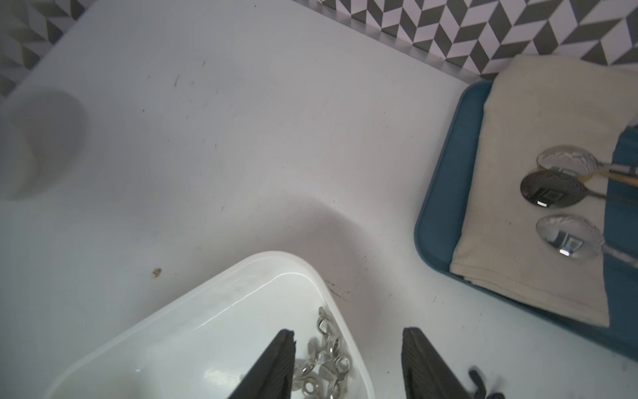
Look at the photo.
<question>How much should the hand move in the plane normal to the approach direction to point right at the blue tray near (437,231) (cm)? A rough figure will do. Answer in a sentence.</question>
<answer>In gripper coordinates, pointing the fingers straight at the blue tray near (437,231) calls for a shift of 11 centimetres right and 4 centimetres down.</answer>
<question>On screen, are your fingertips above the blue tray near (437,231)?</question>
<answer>No.</answer>
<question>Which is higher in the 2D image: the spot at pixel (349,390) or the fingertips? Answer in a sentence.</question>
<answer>In the 2D image, the fingertips appear higher than the spot at pixel (349,390).</answer>
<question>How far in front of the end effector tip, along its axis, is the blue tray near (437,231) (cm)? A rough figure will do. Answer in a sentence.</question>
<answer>The axial distance from the jaws to the blue tray near (437,231) is 14 centimetres.</answer>
